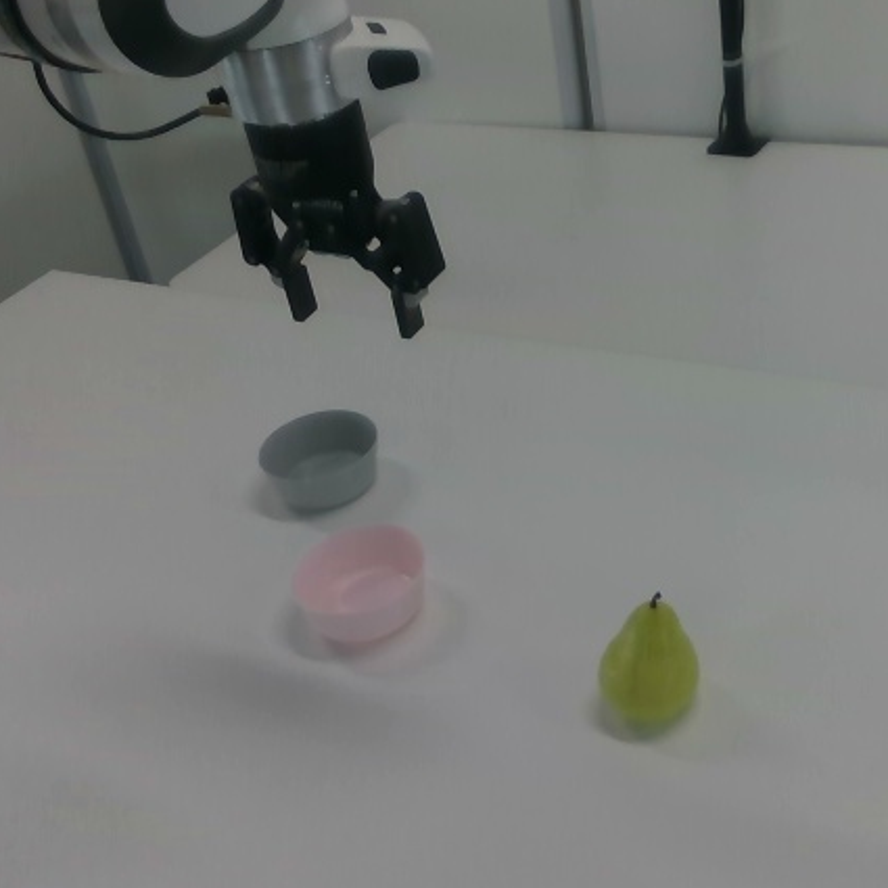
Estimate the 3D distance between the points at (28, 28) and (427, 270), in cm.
27.8
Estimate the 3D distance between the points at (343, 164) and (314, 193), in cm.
2.6
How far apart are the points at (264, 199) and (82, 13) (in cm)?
22.5
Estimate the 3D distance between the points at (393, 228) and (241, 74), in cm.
13.4
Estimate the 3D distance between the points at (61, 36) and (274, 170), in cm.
15.7
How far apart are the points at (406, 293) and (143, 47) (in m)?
0.252
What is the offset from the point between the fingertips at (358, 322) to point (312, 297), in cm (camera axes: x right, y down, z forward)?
-3.6, -2.0, 1.8
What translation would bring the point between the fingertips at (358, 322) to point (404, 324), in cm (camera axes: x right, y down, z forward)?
3.7, 0.4, -3.5
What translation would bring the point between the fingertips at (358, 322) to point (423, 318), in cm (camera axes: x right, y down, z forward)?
4.9, -0.1, -3.0
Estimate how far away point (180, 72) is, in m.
0.690
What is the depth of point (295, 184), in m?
0.804
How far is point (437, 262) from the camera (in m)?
0.850
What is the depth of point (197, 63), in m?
0.691
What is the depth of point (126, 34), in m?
0.657
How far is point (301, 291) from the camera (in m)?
0.913
